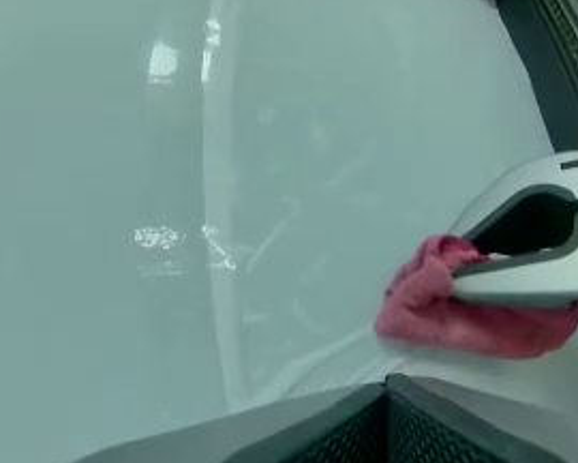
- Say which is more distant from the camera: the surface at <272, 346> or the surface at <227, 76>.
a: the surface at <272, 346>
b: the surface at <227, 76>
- b
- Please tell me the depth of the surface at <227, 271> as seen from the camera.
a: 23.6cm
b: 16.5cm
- b
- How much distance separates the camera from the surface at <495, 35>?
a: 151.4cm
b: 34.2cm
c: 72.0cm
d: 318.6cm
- b
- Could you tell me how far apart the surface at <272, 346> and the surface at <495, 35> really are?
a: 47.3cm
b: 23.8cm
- a
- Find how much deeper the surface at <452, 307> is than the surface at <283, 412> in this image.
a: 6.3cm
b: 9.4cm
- b
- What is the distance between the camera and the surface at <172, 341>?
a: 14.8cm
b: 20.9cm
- a
